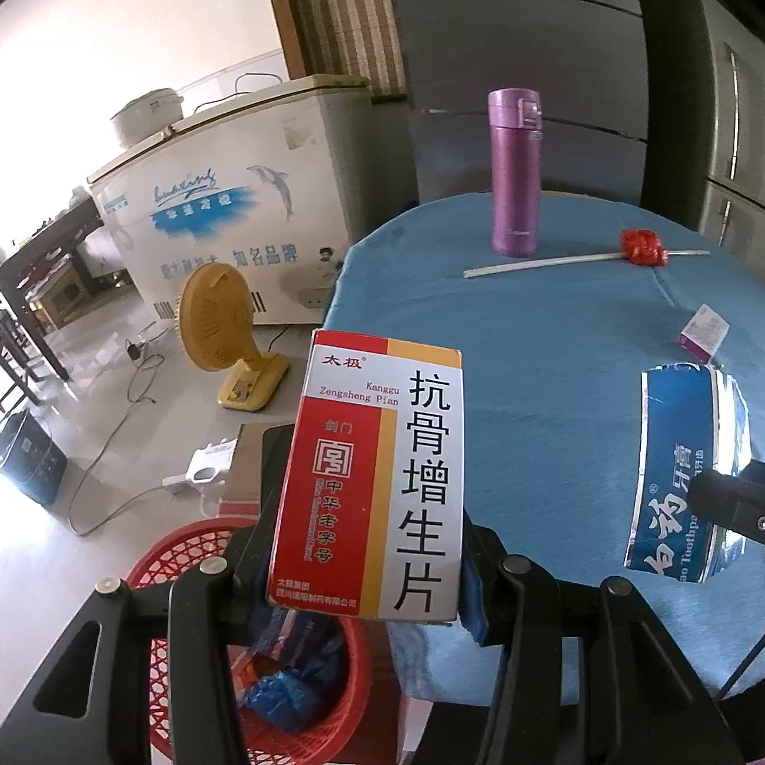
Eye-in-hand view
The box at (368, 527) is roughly 1.7 inches across.
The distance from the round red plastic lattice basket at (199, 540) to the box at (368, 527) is 10.7 inches.
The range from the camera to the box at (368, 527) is 3.2 inches.
